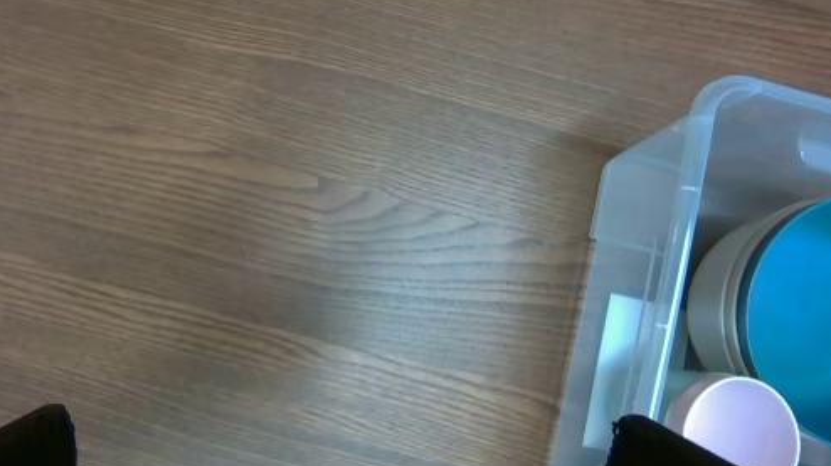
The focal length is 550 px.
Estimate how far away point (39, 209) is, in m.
0.42
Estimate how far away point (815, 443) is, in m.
0.40
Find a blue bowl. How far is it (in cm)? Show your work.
Position in the image: (809, 325)
Edges: (810, 207), (810, 431)
Apparent size = 431 - 207 = 224 px
True size ~ 16.0 cm
Depth = focal length * true size / apparent size = 550 * 16.0 / 224 = 39.3 cm
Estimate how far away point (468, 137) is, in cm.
44.5
